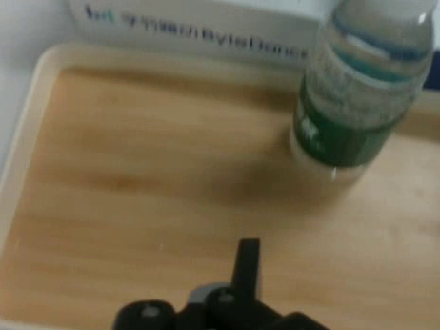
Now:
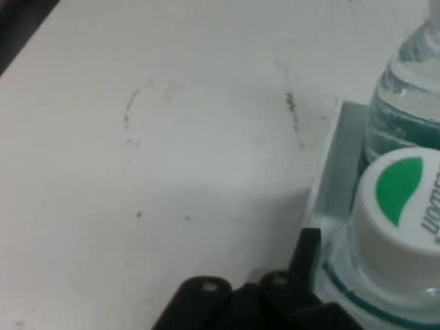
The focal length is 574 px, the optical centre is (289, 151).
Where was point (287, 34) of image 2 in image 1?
out of view
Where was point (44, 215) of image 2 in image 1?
out of view
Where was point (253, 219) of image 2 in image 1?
out of view
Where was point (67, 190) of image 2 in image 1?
out of view
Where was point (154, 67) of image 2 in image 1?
out of view
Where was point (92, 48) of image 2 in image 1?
out of view
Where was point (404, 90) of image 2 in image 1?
out of view
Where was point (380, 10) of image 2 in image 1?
out of view
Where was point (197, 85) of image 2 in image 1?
out of view
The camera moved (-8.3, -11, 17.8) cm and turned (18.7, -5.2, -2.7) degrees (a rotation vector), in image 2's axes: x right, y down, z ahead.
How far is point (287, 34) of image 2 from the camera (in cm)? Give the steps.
In image 1: out of view, so can't triangulate
Depth by eye ~ 48.0 cm
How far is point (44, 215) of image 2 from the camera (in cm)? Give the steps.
In image 1: out of view, so can't triangulate
Depth by eye ~ 35.8 cm
